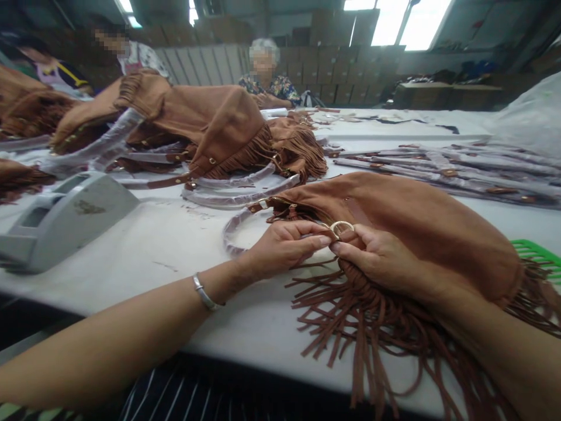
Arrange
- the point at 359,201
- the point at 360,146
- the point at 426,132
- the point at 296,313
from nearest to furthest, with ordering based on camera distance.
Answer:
the point at 296,313 → the point at 359,201 → the point at 360,146 → the point at 426,132

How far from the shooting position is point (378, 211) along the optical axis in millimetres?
305

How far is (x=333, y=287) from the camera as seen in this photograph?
0.822 feet

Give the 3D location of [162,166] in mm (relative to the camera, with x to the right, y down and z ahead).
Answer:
(-370, -183, 601)

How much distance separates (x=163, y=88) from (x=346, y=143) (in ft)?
2.063

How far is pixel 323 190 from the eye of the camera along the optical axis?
0.346 m

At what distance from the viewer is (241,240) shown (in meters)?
0.327

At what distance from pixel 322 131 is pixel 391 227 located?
2.604 ft

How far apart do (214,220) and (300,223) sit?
217mm

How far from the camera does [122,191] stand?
40.2 cm

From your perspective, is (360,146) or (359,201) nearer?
(359,201)

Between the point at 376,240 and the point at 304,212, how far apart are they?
0.173m

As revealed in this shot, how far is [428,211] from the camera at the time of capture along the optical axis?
0.268 meters

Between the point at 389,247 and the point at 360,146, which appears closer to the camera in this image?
the point at 389,247

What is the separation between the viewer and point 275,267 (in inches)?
7.86

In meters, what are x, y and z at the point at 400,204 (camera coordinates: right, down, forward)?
(0.194, -0.012, 0.290)

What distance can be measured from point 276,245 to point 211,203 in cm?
25.6

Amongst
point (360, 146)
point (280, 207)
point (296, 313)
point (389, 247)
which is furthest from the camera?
point (360, 146)

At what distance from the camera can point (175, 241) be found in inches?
13.29

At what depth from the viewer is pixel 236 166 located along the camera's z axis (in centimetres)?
48.1

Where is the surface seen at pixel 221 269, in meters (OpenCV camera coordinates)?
(-0.065, 0.086, 0.208)

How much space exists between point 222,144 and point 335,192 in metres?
0.294

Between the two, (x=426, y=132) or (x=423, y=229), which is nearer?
(x=423, y=229)
